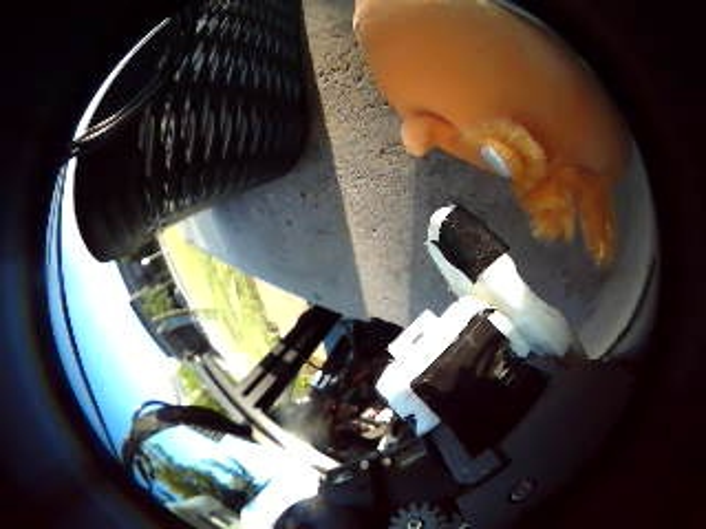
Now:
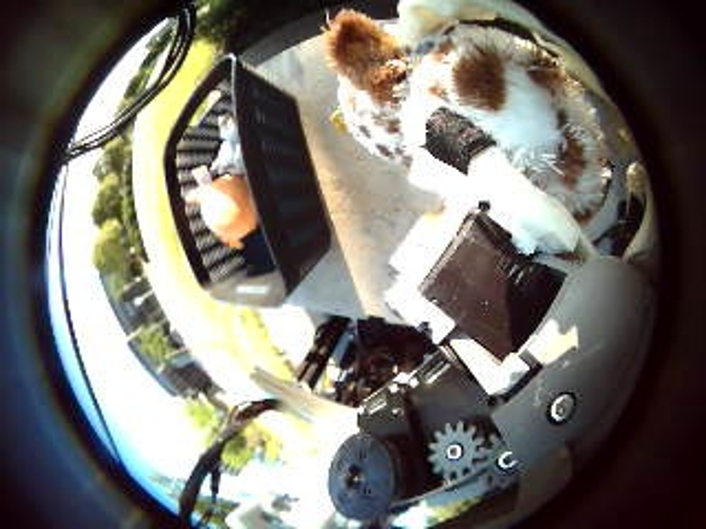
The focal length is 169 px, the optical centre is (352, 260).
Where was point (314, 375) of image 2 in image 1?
[268, 392]
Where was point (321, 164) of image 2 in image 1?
[313, 20]
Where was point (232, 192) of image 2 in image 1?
out of view
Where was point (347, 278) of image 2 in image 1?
[336, 233]
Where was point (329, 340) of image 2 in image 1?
[304, 340]
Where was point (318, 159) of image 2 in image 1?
[311, 17]
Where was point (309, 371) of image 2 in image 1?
[262, 385]
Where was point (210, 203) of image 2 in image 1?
out of view
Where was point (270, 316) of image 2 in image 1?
[264, 289]
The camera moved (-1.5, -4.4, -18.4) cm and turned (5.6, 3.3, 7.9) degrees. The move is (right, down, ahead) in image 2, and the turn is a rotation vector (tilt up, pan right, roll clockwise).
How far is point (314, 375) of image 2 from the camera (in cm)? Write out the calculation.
Match in image 1: (268, 392)
Lens distortion: too large to triangulate
Depth ≈ 35.0 cm
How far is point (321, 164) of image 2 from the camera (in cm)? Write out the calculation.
Match in image 1: (313, 20)
Lens distortion: too large to triangulate
Depth ≈ 24.6 cm
